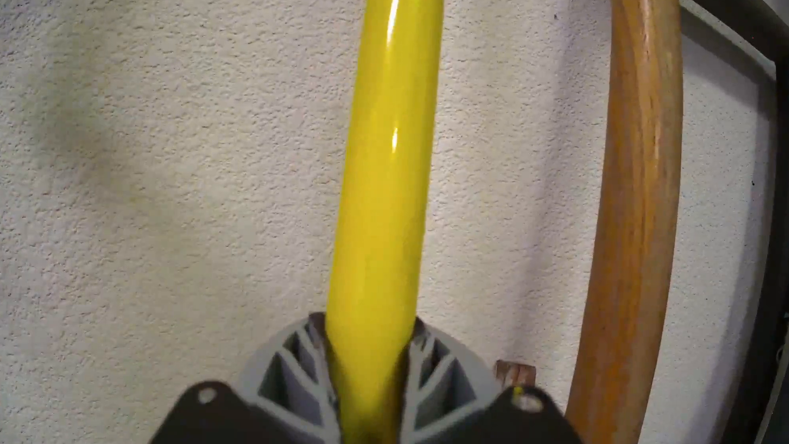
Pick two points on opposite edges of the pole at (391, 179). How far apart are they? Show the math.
Real size ~ 2.5 cm
Edges: (343, 174), (429, 183)
Size in the image = sqrt((429 - 343)**2 + (183 - 174)**2) = 86 px
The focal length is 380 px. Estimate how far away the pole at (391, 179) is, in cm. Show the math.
Depth = focal length * real size / size in the image = 380 * 2.5 / 86 = 11.0 cm
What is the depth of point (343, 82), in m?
0.202
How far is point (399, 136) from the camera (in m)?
0.106
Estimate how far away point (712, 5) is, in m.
0.215
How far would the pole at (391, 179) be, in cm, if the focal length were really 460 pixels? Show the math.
Depth = focal length * real size / size in the image = 460 * 2.5 / 86 = 13.4 cm
